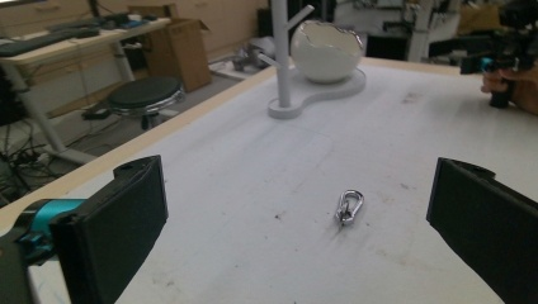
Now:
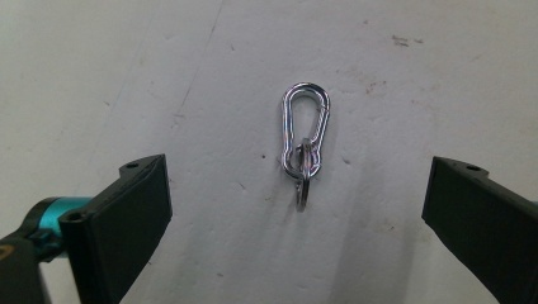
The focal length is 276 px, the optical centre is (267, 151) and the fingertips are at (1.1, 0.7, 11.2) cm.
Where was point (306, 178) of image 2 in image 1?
[345, 221]
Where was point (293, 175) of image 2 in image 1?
[340, 221]
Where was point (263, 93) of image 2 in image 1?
[333, 190]
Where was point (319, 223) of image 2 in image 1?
[348, 243]
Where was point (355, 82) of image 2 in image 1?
[378, 197]
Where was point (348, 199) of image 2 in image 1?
[365, 238]
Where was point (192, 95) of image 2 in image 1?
[302, 185]
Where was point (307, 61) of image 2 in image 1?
[357, 185]
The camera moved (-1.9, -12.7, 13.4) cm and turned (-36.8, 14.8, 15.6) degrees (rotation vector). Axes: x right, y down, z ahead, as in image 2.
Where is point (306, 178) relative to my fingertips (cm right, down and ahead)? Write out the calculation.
In image 1: (345, 221)
Lens distortion: small
With the camera's turn undone = (345, 221) rotated by (36.8, -14.8, -15.6) degrees = (264, 23)
Disparity in y = 23 - 178 = -155 px
Pixels from centre = 23 - 151 = -128 px
Depth = (focal length * move down - pixels from centre * move ahead) / disparity = (276 * (-12.7) - (-128) * 13.4) / (-155) = (-3505.2 - (-1715.2)) / (-155) = -1790 / (-155) = 11.5 cm
Right of the camera = (x - centre x) * depth / focal length = (306 - 267) * 11.5 / 276 = 1.6 cm
Down from the camera = (y - centre y) * depth / focal length = (178 - 151) * 11.5 / 276 = 1.1 cm
From the fingertips = (right, down, depth) - fingertips = (1.6, 1.1, 11.5) - (1.1, 0.7, 11.2) = (0.5, 0.4, 0.3) cm
Would closing now pinch that exact spot? yes
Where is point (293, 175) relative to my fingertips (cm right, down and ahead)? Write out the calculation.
In image 1: (340, 221)
Lens distortion: small
With the camera's turn undone = (340, 221) rotated by (36.8, -14.8, -15.6) degrees = (259, 25)
Disparity in y = 25 - 175 = -150 px
Pixels from centre = 25 - 151 = -126 px
Depth = (focal length * move down - pixels from centre * move ahead) / disparity = (276 * (-12.7) - (-126) * 13.4) / (-150) = (-3505.2 - (-1688.4)) / (-150) = -1816.8 / (-150) = 12.1 cm
Right of the camera = (x - centre x) * depth / focal length = (293 - 267) * 12.1 / 276 = 1.1 cm
Down from the camera = (y - centre y) * depth / focal length = (175 - 151) * 12.1 / 276 = 1.1 cm
From the fingertips = (right, down, depth) - fingertips = (1.1, 1.1, 12.1) - (1.1, 0.7, 11.2) = (0.0, 0.4, 0.9) cm
Would closing now pinch that exact spot? maybe
